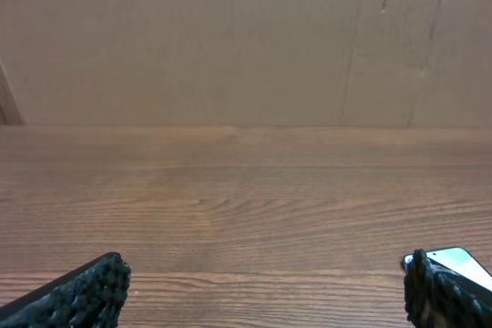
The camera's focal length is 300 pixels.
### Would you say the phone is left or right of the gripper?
right

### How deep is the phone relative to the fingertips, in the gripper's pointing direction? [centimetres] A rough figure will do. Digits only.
16

